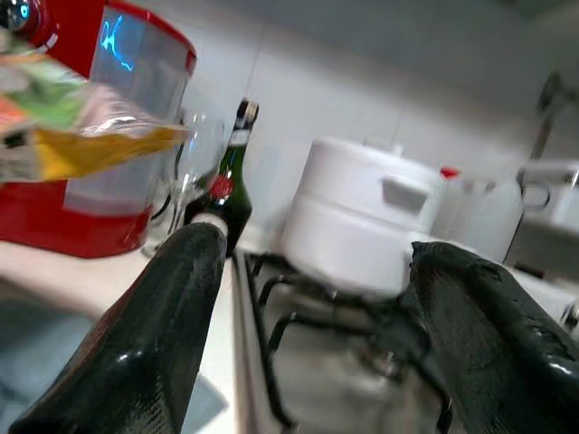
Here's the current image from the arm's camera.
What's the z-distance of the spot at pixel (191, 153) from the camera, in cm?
It's roughly 49.3cm from the lens.
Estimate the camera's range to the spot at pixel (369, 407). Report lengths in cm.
Roughly 26.0cm from the viewpoint.
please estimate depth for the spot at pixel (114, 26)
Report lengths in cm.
Close to 36.7cm.
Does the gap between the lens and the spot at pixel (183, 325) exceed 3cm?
yep
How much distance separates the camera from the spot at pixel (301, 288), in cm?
Around 45.0cm.
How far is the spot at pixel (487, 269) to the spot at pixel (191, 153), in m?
Roughly 0.462m.
